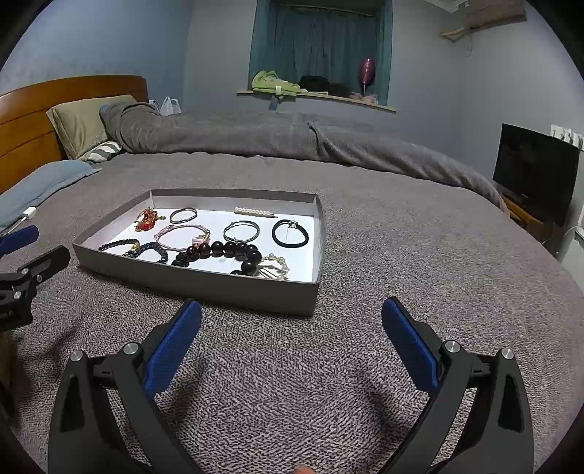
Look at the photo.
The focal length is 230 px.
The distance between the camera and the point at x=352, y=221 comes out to 325 mm.
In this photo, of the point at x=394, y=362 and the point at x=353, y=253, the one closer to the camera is the point at x=394, y=362.
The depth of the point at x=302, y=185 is 467 mm.
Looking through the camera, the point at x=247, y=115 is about 1115 mm away.
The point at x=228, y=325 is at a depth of 159 mm.
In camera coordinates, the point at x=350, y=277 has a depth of 214 mm.
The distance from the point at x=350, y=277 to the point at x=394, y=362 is 100 mm.
